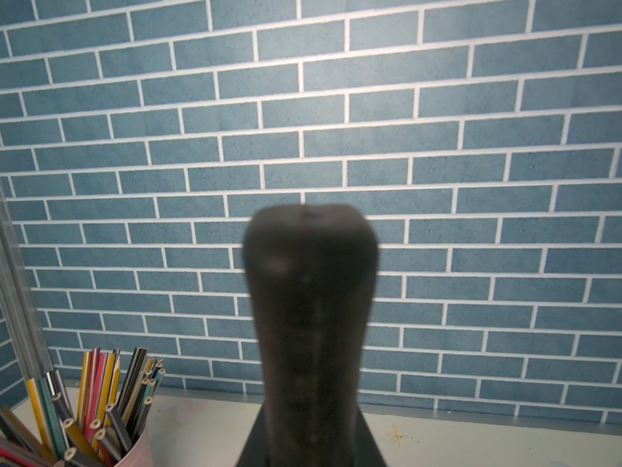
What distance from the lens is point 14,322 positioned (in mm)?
486

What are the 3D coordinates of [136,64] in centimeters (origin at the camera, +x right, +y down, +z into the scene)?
(-26.6, -24.0, 39.9)

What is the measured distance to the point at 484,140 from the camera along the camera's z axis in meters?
0.366

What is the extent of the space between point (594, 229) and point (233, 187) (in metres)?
0.519

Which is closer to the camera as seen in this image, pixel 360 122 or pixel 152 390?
pixel 152 390

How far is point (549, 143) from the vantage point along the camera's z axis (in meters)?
0.359

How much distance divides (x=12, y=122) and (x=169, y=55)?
314 millimetres

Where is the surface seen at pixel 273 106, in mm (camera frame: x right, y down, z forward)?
(-55, -173, 388)

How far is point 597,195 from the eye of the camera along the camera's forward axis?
14.31 inches

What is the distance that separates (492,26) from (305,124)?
0.255m

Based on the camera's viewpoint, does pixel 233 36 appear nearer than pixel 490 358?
Yes

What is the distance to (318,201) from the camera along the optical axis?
15.96 inches

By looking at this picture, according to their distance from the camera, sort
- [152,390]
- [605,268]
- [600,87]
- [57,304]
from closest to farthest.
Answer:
[152,390], [600,87], [605,268], [57,304]

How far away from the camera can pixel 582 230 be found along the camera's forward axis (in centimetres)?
37.3

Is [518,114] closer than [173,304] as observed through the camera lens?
Yes

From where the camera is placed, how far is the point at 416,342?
0.431 metres

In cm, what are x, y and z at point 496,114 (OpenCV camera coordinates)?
(24.5, -14.6, 35.9)

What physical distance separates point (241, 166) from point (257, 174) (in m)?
0.028

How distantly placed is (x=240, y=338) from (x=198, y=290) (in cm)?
11.1

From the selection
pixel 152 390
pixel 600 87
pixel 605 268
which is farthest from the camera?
pixel 605 268

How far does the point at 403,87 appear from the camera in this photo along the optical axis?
365 millimetres

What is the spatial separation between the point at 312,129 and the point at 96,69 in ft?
1.156

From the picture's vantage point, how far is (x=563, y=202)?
1.213 feet
